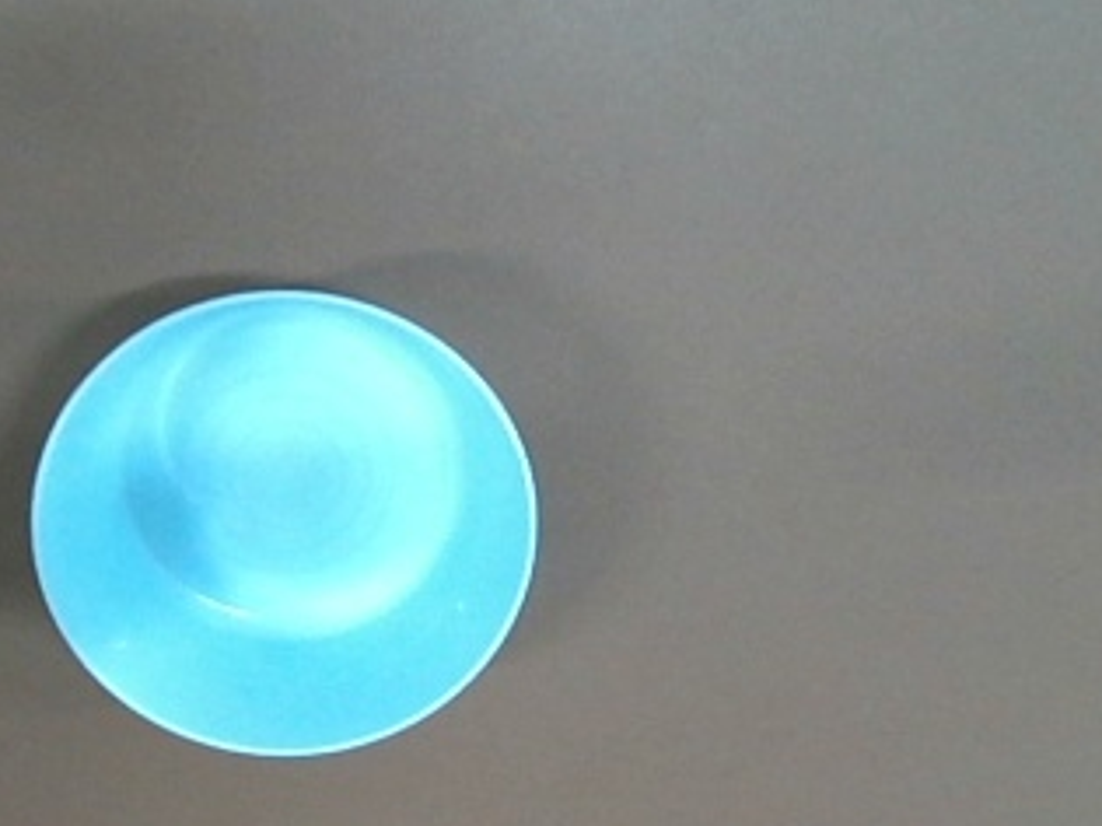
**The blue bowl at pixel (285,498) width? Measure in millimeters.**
Best guess: 125 mm.

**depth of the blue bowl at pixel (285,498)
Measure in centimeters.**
It's roughly 36.6 cm from the lens.

